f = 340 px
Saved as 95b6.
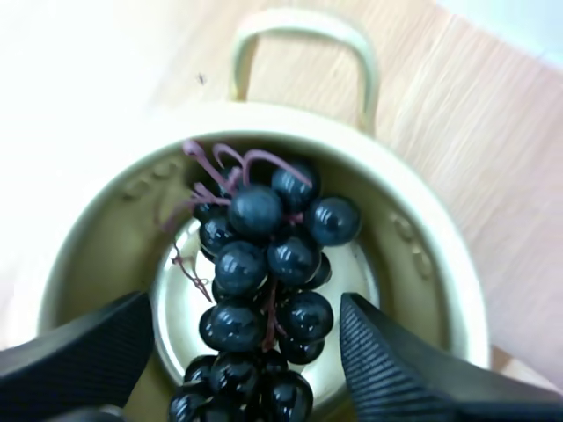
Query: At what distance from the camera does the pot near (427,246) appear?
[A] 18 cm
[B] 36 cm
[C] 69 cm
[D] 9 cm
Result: [D] 9 cm
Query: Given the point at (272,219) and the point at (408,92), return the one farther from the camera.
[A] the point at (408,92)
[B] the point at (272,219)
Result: [A] the point at (408,92)
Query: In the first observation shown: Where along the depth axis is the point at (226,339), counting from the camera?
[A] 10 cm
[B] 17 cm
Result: [A] 10 cm
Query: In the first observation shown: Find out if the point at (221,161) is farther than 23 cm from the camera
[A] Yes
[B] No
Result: [B] No
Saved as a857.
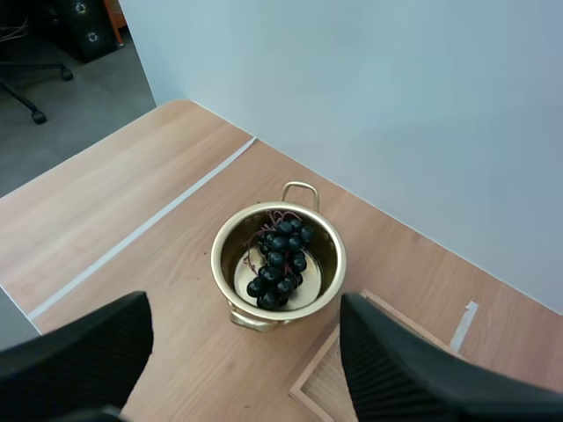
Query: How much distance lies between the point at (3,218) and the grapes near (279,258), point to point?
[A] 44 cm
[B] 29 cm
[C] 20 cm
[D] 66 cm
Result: [A] 44 cm
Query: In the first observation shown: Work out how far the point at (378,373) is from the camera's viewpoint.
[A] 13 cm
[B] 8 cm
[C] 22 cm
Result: [B] 8 cm
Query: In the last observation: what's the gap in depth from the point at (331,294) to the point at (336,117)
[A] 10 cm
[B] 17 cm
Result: [A] 10 cm
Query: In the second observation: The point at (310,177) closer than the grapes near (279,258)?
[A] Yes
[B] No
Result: [B] No
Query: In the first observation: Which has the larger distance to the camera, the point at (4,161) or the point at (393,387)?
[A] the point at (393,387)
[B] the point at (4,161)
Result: [B] the point at (4,161)
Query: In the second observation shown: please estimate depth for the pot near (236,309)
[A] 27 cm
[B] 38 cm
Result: [B] 38 cm
